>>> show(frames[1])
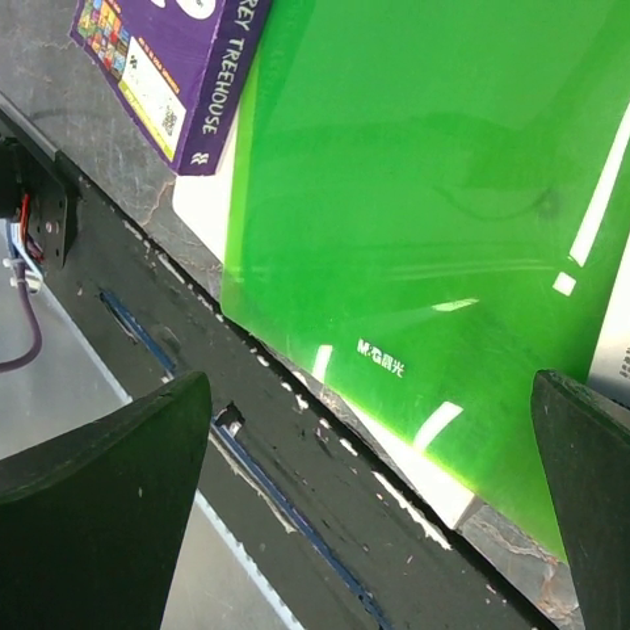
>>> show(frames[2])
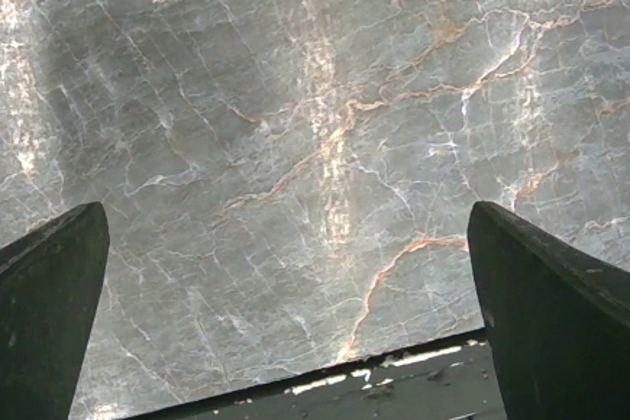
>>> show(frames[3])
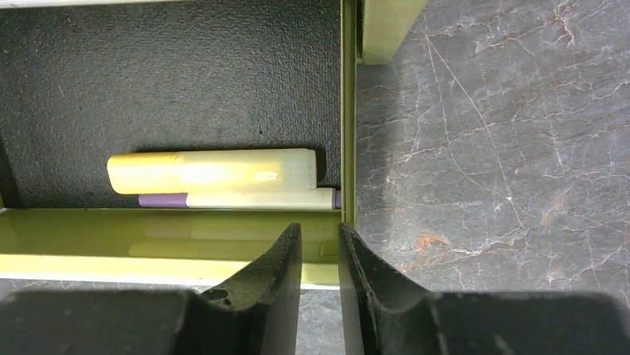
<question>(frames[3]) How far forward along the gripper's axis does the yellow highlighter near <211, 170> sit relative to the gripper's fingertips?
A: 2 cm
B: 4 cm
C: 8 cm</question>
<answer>B</answer>
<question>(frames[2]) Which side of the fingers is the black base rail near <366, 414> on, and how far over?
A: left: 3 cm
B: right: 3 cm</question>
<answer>B</answer>
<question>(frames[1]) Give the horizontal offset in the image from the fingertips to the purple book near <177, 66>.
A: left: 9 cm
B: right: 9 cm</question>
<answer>A</answer>
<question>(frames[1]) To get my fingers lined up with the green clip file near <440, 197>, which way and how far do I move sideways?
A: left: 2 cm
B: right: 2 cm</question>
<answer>B</answer>
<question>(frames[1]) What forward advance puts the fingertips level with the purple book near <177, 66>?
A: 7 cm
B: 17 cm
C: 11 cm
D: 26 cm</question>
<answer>B</answer>
